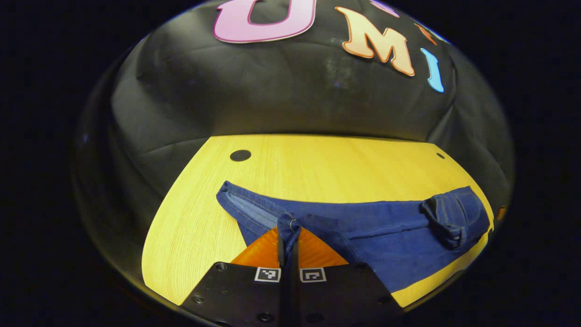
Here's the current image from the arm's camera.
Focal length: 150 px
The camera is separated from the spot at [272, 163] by 33 cm.
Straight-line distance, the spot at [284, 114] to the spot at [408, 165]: 41 cm.
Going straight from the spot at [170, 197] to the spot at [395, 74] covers 73 cm.
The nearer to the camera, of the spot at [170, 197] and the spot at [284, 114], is the spot at [170, 197].
